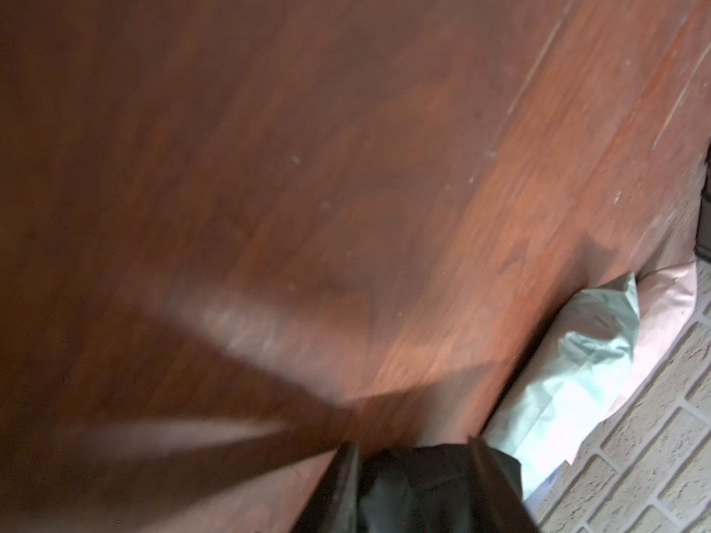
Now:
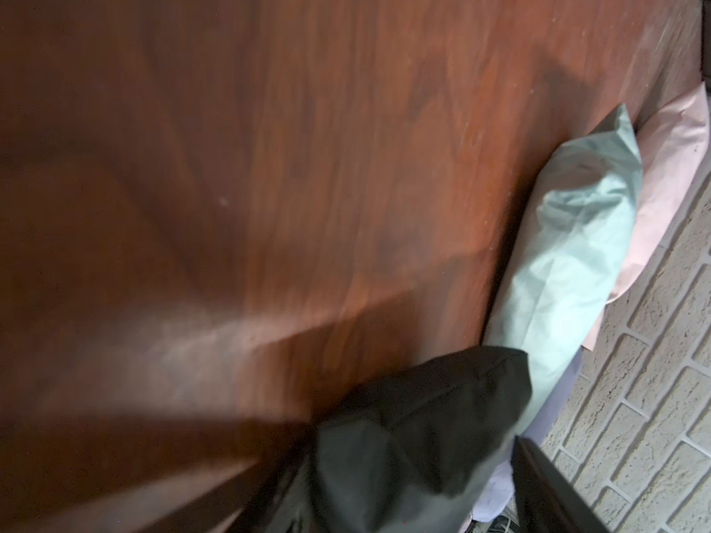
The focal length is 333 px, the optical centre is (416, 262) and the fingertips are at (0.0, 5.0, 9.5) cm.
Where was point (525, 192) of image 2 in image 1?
[548, 320]
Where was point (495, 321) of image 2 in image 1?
[502, 417]
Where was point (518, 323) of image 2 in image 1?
[522, 424]
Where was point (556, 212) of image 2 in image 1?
[573, 348]
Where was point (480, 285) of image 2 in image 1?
[498, 383]
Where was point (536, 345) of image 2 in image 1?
[532, 449]
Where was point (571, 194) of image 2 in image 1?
[587, 339]
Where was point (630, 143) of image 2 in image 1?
[633, 304]
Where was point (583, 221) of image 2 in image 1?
[593, 361]
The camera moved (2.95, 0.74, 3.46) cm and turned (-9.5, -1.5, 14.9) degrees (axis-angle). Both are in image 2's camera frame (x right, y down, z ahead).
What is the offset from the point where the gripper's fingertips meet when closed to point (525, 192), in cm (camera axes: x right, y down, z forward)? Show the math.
Match in image 1: (548, 320)
Lens distortion: small, but non-square pixels can throw off triangulation
Depth ≈ 14.0 cm
Right of the camera ≈ 4.6 cm
Down from the camera ≈ -2.7 cm
Offset = (right, down, depth) − fingertips = (4.6, -2.7, 14.0) − (0.0, 5.0, 9.5) = (4.6, -7.7, 4.5) cm
If I closed now, would that point be between the fingertips? no
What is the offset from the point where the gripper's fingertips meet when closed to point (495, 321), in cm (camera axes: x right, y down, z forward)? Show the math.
Match in image 1: (502, 417)
Lens distortion: small, but non-square pixels can throw off triangulation
Depth ≈ 15.5 cm
Right of the camera = (x − centre x) × depth / focal length = (495 − 416) × 15.5 / 333 = 3.7 cm
Down from the camera = (y − centre y) × depth / focal length = (321 − 262) × 15.5 / 333 = 2.7 cm
Offset = (right, down, depth) − fingertips = (3.7, 2.7, 15.5) − (0.0, 5.0, 9.5) = (3.7, -2.3, 6.0) cm
If I closed now, would that point be between the fingertips? no
